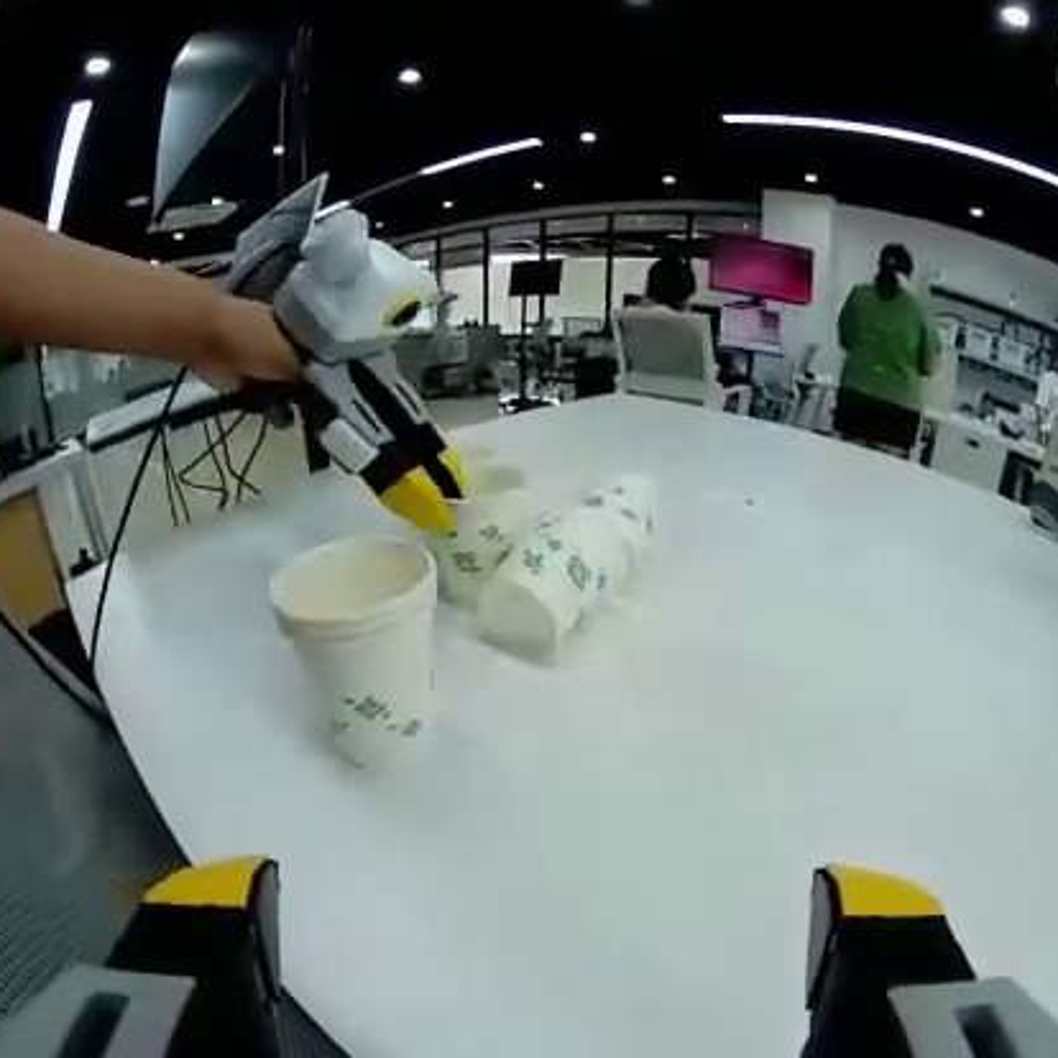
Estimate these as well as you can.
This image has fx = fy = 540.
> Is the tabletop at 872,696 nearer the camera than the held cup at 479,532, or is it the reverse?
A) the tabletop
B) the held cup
A
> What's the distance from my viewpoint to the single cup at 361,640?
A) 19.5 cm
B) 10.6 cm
A
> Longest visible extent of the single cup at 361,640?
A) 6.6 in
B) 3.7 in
B
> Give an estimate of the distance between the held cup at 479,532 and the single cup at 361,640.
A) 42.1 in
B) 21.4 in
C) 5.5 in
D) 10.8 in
C
